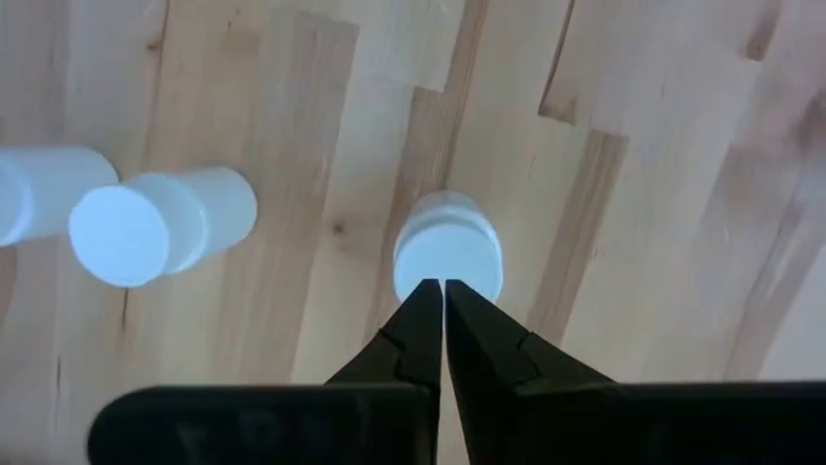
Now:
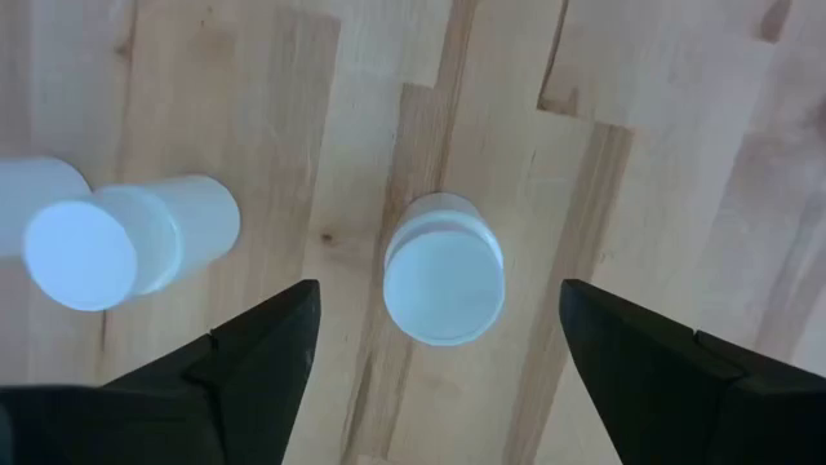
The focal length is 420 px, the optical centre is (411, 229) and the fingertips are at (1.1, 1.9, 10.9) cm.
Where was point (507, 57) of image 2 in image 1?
[512, 66]
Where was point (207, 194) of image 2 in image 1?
[228, 184]
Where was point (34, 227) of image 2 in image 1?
[81, 211]
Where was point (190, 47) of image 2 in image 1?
[218, 45]
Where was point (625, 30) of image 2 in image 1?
[622, 45]
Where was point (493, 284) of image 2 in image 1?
[492, 274]
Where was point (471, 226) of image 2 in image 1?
[474, 221]
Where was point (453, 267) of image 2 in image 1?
[458, 257]
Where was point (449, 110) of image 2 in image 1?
[457, 113]
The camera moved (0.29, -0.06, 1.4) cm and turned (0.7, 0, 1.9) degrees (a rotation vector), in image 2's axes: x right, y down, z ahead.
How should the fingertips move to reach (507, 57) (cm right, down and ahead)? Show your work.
Match in image 1: (512, 66)
Lens distortion: small
Corrected for the turn = (512, 66) rotated by (-0.7, 0, -1.9) degrees = (506, 69)
Disparity in y = 69 - 57 = 12 px
Pixels from centre = 69 - 229 = -160 px
Depth = (focal length × move down - pixels from centre × move ahead) / disparity = (420 × (-0.06) - (-160) × 1.4) / 12 = (-25.2 - (-224)) / 12 = 198.8 / 12 = 16.6 cm
Right of the camera = (x - centre x) × depth / focal length = (507 - 411) × 16.6 / 420 = 3.8 cm
Down from the camera = (y - centre y) × depth / focal length = (57 - 229) × 16.6 / 420 = -6.8 cm
Offset = (right, down, depth) - fingertips = (3.8, -6.8, 16.6) - (1.1, 1.9, 10.9) = (2.7, -8.7, 5.7) cm
Between the fingers? no
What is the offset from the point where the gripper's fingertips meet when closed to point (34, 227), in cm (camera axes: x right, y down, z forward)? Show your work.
Match in image 1: (81, 211)
Lens distortion: small
Corrected for the turn = (81, 211) rotated by (-0.7, 0, -1.9) degrees = (81, 227)
Disparity in x = 81 - 34 = 47 px
Pixels from centre = 81 - 411 = -330 px
Depth = (focal length × move right - pixels from centre × move ahead) / disparity = (420 × 0.29 - (-330) × 1.4) / 47 = (121.8 - (-462)) / 47 = 583.8 / 47 = 12.4 cm
Right of the camera ≈ -11.3 cm
Down from the camera ≈ 0.0 cm
Offset = (right, down, depth) - fingertips = (-11.3, 0.0, 12.4) - (1.1, 1.9, 10.9) = (-12.4, -1.9, 1.5) cm
Between the fingers? no
